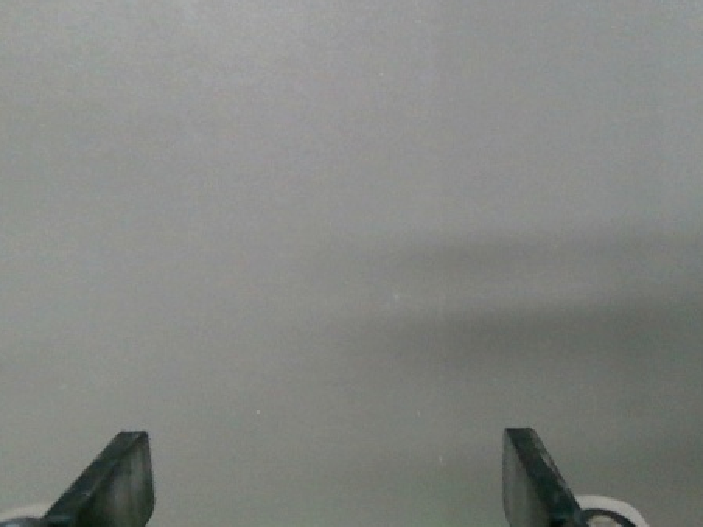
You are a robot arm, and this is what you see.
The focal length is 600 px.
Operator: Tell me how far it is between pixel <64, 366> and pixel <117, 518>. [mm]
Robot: 521 mm
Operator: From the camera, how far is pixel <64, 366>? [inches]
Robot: 23.6 in
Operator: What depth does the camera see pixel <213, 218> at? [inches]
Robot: 21.9 in
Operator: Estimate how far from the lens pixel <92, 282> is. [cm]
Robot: 57.5 cm
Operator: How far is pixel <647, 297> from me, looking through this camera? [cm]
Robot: 57.5 cm
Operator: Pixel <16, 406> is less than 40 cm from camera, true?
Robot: no
